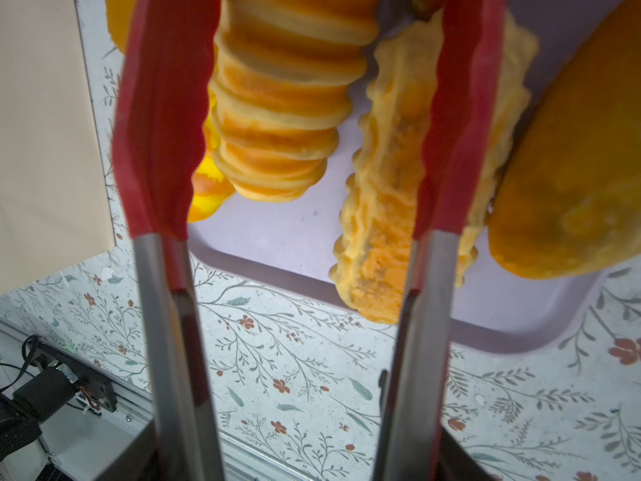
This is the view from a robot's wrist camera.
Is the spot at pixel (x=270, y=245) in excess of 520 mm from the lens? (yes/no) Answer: no
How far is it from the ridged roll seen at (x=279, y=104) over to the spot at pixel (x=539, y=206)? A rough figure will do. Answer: 106 mm
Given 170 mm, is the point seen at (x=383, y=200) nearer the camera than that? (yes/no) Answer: yes
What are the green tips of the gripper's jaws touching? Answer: The jaw tips are red, not green.
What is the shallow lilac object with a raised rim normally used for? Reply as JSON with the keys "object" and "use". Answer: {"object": "tray", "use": "holding or carrying items such as food"}
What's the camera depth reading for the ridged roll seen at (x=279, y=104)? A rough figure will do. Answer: 109 mm
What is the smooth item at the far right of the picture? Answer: A golden-brown bread loaf, possibly a toy.
